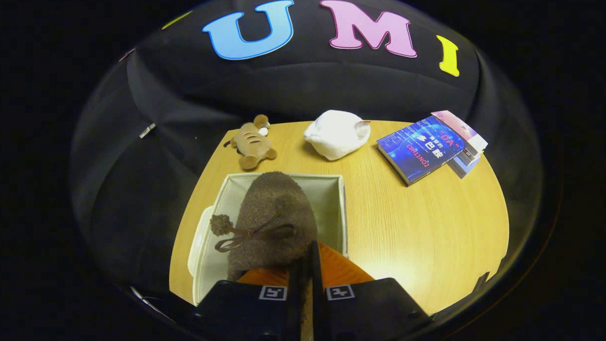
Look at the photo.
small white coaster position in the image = can't see any small white coaster
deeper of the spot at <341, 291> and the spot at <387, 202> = spot at <387, 202>
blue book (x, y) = <421, 147>
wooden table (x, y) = <431, 227>
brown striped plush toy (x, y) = <250, 140>
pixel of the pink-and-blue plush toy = can't see any pink-and-blue plush toy
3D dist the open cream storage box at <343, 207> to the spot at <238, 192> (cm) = 19.0
